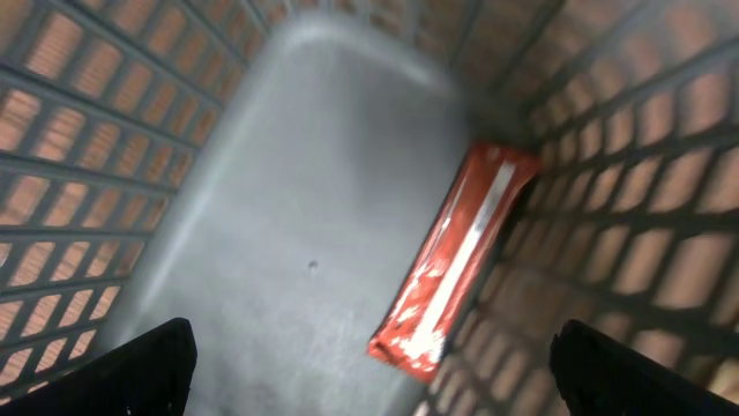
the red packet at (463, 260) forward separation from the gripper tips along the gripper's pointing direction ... 15.2 centimeters
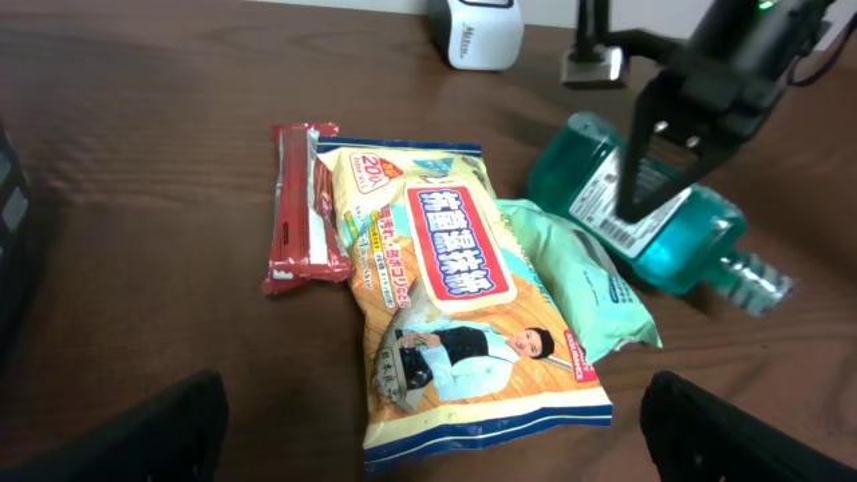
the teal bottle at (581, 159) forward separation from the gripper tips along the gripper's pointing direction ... 22.6 centimeters
